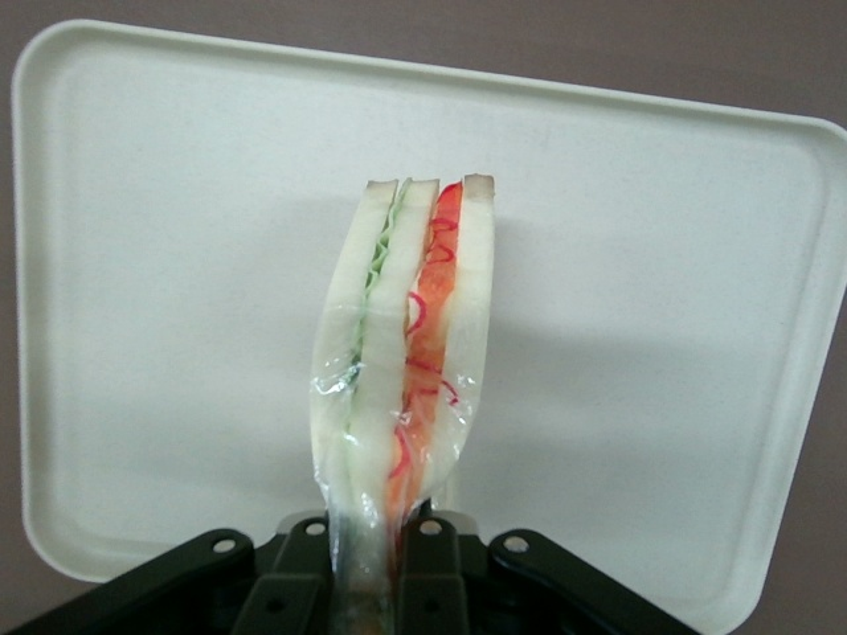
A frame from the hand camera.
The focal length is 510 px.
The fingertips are 94 millimetres off the work surface.
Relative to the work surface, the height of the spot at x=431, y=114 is 0 millimetres.
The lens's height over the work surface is 245 millimetres.
